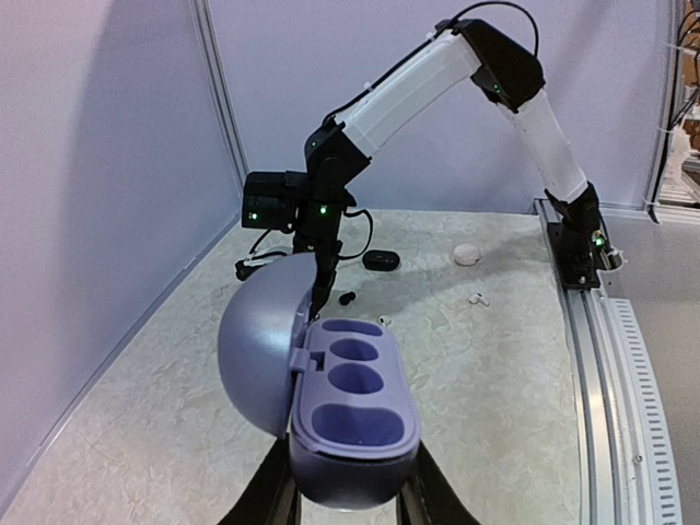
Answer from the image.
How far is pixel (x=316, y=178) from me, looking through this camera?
16 in.
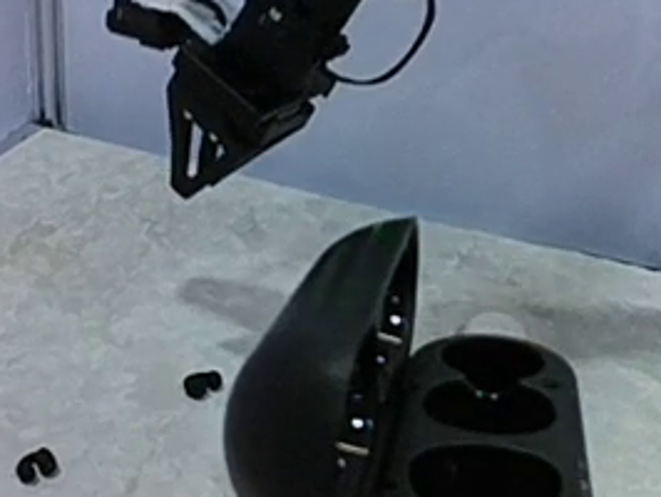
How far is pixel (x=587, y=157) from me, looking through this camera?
31 in.
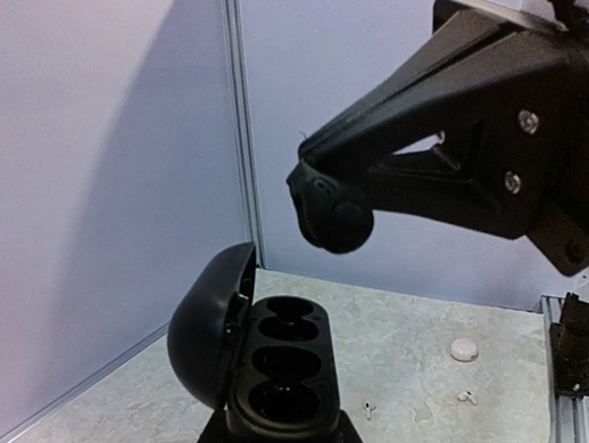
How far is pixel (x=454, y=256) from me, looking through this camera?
32 in.
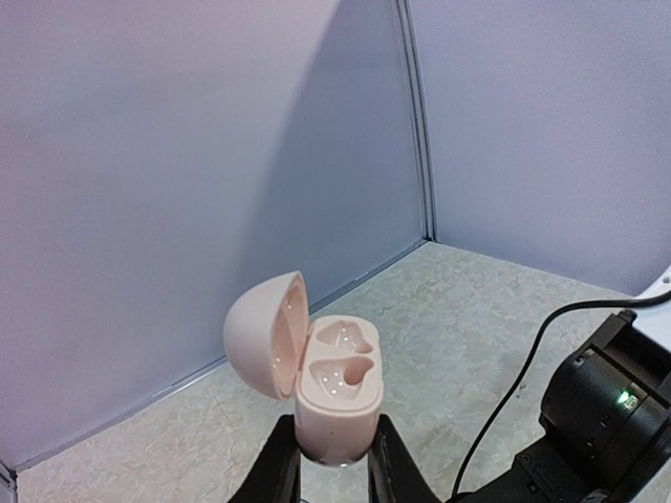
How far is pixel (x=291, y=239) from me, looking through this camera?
28 in.
